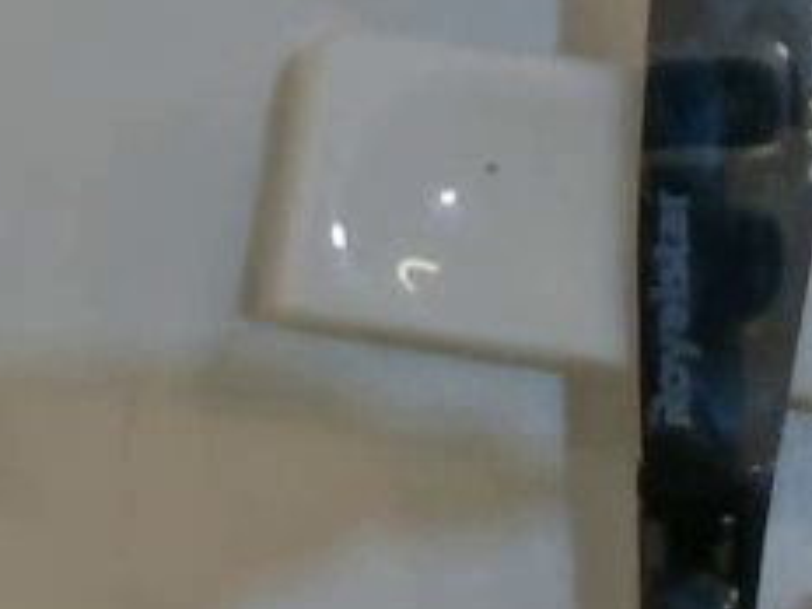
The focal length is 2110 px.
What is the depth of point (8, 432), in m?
0.24
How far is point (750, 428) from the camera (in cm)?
21.6
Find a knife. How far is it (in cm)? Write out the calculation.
Location: (726, 12)
Endpoints: (637, 254), (808, 259)
Span in the image = sqrt((808 - 637)**2 + (259 - 254)**2) = 171 px
Actual span ~ 1.7 cm
Distance from the camera = focal length * actual span / span in the image = 2110 * 1.7 / 171 = 21.0 cm
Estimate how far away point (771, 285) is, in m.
0.21
